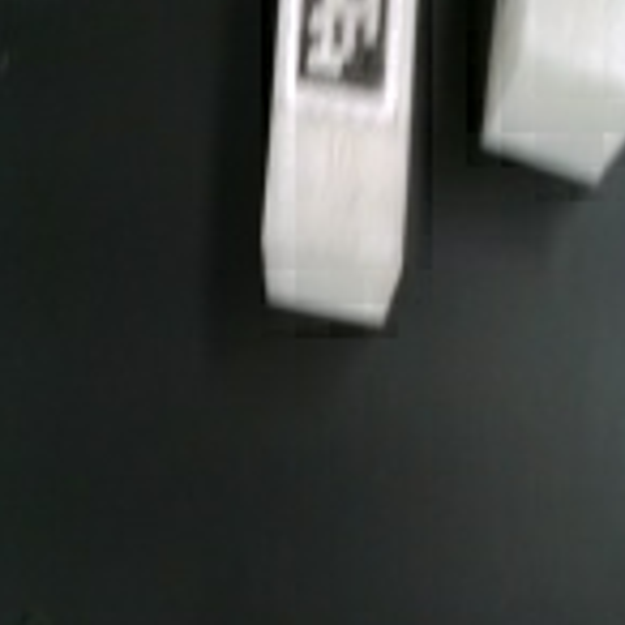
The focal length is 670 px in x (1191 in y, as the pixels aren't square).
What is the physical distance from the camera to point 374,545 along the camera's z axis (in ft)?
0.550

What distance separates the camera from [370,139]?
14.9 cm

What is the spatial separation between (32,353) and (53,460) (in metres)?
0.017

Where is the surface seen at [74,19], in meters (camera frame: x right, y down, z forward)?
(-0.064, -0.044, 0.182)

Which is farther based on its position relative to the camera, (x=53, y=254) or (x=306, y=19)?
(x=53, y=254)

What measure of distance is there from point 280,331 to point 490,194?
0.059 meters

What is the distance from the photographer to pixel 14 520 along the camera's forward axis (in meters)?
0.167

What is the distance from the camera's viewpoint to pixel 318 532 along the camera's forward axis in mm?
168

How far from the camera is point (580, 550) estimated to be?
0.553 feet

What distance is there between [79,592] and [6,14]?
0.089 m

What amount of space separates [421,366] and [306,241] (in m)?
0.043

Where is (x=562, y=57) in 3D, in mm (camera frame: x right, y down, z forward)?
(56, -32, 152)

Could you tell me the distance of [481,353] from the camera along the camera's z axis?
17.4 cm

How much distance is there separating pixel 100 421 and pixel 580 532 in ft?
0.397

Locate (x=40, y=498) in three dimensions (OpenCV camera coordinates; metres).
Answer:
(-0.068, 0.026, 0.168)

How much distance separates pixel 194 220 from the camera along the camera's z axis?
0.580 feet

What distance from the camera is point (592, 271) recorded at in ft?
0.583

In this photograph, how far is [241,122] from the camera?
0.180 metres

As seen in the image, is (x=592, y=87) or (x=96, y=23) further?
(x=96, y=23)
